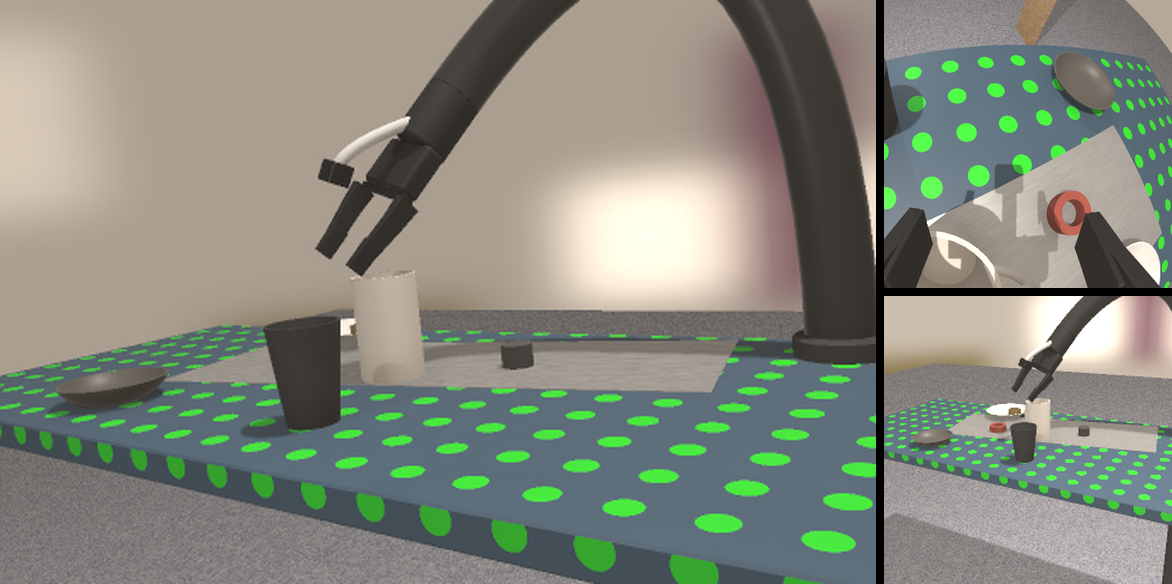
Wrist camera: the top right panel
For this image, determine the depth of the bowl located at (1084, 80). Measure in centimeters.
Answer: 32.9
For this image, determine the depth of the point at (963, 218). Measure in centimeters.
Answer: 18.7
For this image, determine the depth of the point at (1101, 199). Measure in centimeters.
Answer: 25.5
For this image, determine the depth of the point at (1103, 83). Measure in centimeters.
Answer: 33.1
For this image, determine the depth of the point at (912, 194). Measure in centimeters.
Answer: 17.6
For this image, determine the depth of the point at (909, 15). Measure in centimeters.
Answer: 114.7
